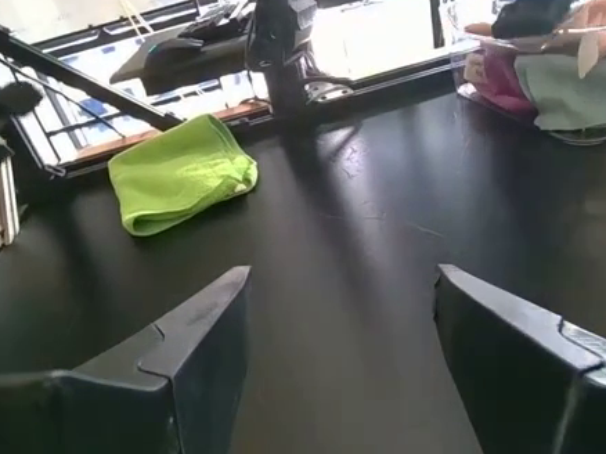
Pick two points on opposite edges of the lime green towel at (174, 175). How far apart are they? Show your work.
Physical size ≈ 14.9 cm
Edges: (120, 201), (239, 146)
Size in the image = √((239 − 120)² + (201 − 146)²) = 131 px
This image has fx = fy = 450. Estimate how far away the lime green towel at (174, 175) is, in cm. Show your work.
Depth = focal length × physical size ÷ size in the image = 450 × 14.9 ÷ 131 = 51.2 cm
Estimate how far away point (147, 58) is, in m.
0.92
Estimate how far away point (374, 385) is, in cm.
24.2
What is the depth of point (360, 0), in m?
0.95
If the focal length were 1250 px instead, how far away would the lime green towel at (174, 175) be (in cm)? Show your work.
Depth = focal length × physical size ÷ size in the image = 1250 × 14.9 ÷ 131 = 142.2 cm
